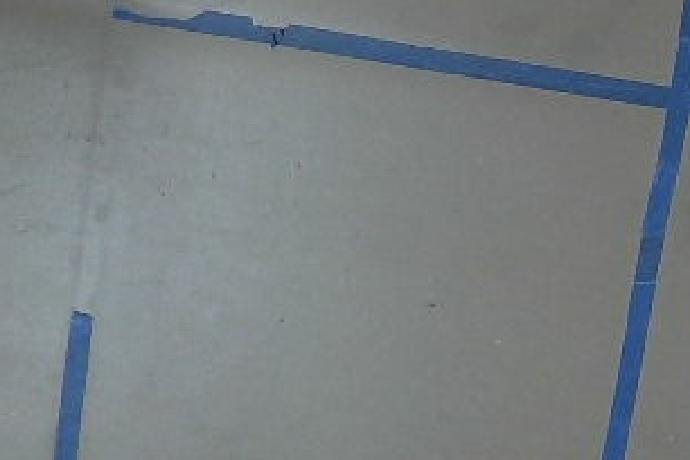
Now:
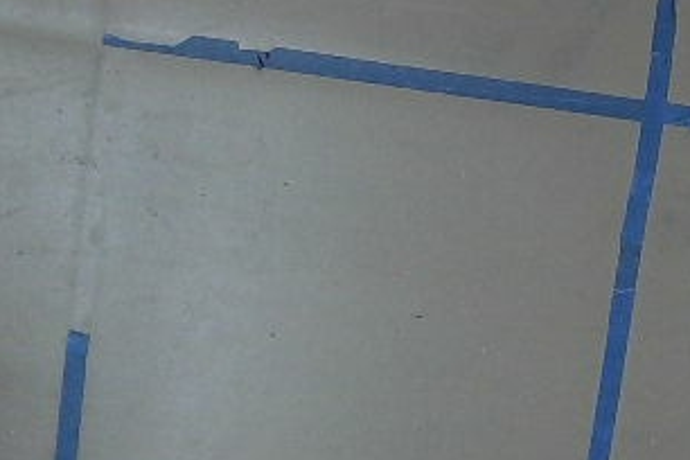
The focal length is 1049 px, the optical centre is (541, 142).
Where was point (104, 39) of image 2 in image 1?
[114, 12]
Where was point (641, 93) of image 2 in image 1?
[667, 80]
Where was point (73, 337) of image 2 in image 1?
[76, 318]
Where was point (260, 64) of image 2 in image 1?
[274, 41]
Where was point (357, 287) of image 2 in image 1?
[369, 273]
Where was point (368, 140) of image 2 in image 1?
[384, 123]
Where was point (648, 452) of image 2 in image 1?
[665, 449]
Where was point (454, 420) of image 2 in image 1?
[466, 412]
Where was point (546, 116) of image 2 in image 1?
[569, 101]
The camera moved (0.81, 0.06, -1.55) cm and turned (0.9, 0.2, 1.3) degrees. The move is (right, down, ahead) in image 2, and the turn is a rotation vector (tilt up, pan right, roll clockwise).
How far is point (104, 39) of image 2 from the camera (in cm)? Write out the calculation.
Same point in image 1: (114, 12)
Lens distortion: small
Without the rotation = (114, 12) rotated by (-0.9, -0.2, -1.3) degrees = (108, 38)
Disparity in x = 108 - 104 = 4 px, too small to triangulate
Depth ~ 47.2 cm
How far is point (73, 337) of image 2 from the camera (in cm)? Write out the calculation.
Same point in image 1: (76, 318)
Lens distortion: small
Without the rotation = (76, 318) rotated by (-0.9, -0.2, -1.3) degrees = (75, 346)
Disparity in y = 346 - 337 = 9 px, too small to triangulate
Depth ~ 48.5 cm
